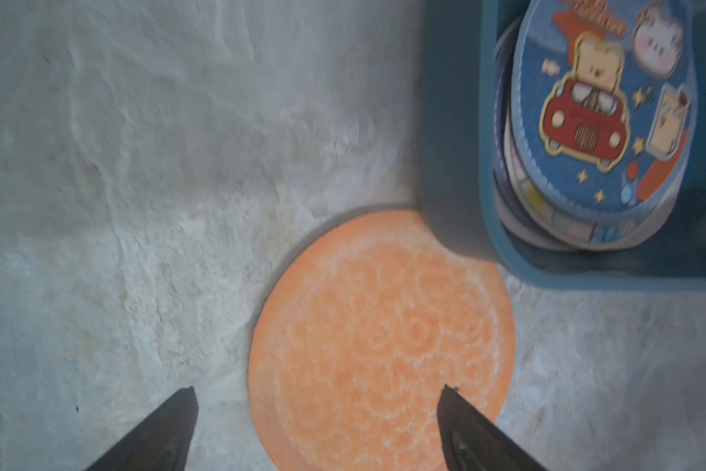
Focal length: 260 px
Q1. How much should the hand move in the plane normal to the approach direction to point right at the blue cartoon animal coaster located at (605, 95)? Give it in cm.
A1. 19.7 cm right, 9.0 cm up

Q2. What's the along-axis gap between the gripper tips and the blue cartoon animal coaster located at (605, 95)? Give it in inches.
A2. 5.7 in

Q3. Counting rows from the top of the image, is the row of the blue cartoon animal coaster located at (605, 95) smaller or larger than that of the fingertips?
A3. Smaller

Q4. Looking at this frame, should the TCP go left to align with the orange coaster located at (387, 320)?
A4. No

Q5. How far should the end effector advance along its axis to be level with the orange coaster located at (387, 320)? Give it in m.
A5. 0.089 m

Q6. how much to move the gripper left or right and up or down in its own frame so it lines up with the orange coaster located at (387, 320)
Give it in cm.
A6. 5.0 cm right, 5.1 cm down

